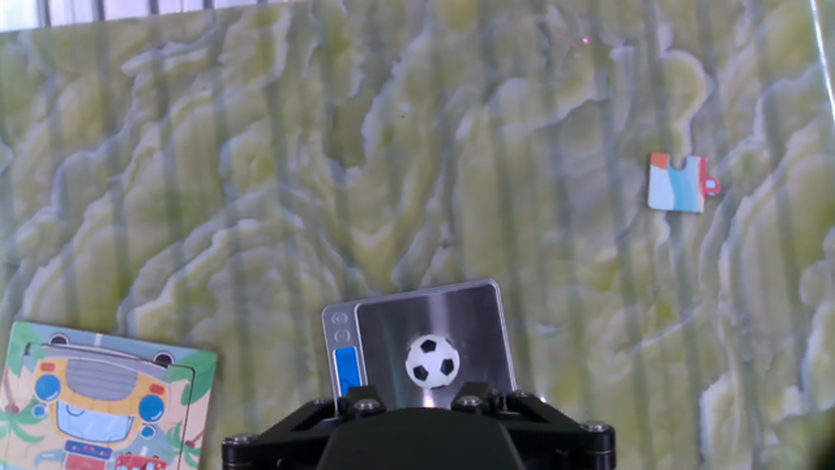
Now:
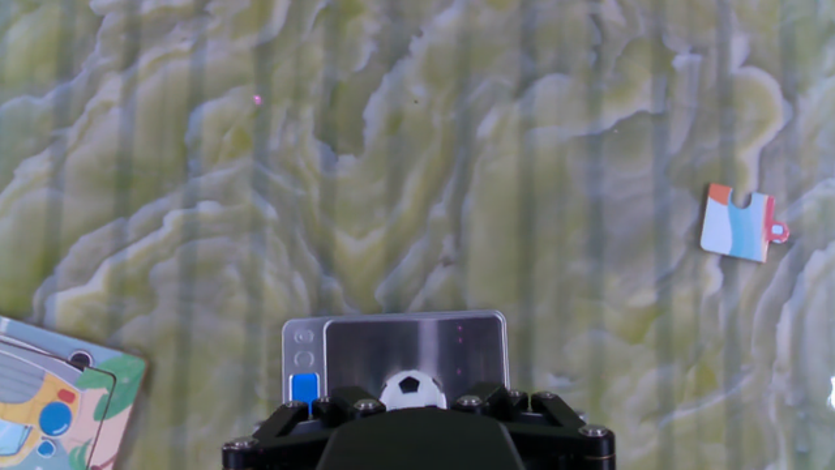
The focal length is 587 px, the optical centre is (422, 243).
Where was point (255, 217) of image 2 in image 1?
[285, 227]
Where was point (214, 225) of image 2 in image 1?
[254, 238]
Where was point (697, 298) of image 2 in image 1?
[650, 248]
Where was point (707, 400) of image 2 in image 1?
[667, 329]
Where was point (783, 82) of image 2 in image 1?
[703, 60]
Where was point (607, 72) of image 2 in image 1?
[557, 71]
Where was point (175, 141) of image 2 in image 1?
[211, 174]
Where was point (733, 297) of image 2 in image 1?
[680, 243]
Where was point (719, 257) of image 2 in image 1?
[665, 213]
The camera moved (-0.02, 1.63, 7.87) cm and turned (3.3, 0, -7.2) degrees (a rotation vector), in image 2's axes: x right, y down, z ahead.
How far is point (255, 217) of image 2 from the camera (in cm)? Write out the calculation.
Same point in image 1: (285, 227)
Lens distortion: small
With the camera's turn undone = (285, 227) rotated by (-3.3, 0, 7.2) degrees = (286, 244)
Parallax in x = 286 - 255 = 31 px
Pixels from centre = 286 - 422 = -136 px
Depth = (focal length × move right - pixels from centre × move ahead) / parallax = (587 × (-0.02) - (-136) × 7.87) / 31 = (-11.74 - (-1070.32)) / 31 = 1058.58 / 31 = 34.1 cm
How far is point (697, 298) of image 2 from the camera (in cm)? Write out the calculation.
Same point in image 1: (650, 248)
Lens distortion: small
With the camera's turn undone = (650, 248) rotated by (-3.3, 0, 7.2) degrees = (646, 310)
Parallax in x = 646 - 697 = -51 px
Pixels from centre = 646 - 422 = 224 px
Depth = (focal length × move right - pixels from centre × move ahead) / parallax = (587 × (-0.02) - 224 × 7.87) / (-51) = (-11.74 - 1762.88) / (-51) = -1774.62 / (-51) = 34.8 cm
